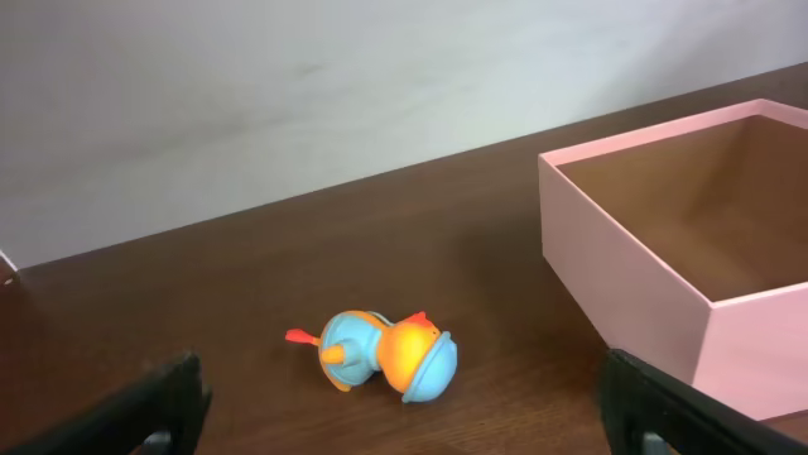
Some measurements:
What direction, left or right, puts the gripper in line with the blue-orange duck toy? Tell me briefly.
left

